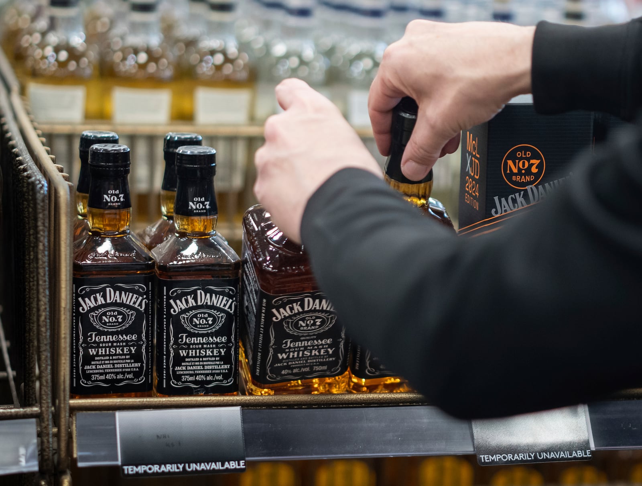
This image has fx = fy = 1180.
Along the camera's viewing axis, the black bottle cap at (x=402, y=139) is 36.3 inches out.
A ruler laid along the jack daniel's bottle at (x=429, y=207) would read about 9.2 inches.
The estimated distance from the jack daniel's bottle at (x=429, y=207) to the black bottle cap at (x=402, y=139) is 2.7 inches.
